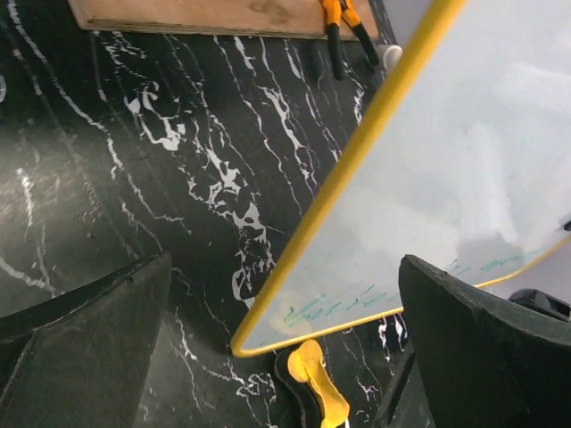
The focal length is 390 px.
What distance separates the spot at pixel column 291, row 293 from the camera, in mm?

Roughly 194mm.

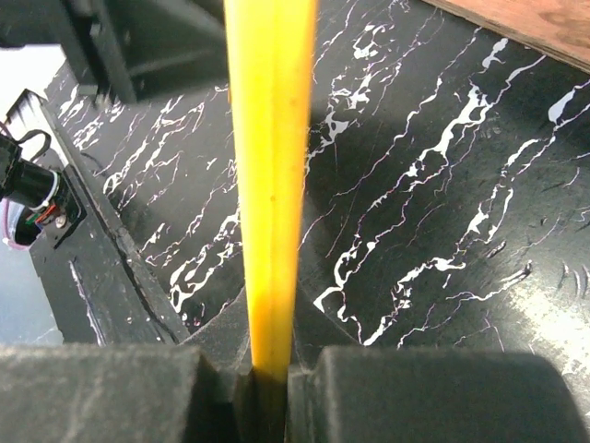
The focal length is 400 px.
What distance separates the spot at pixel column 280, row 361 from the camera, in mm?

Roughly 75mm.

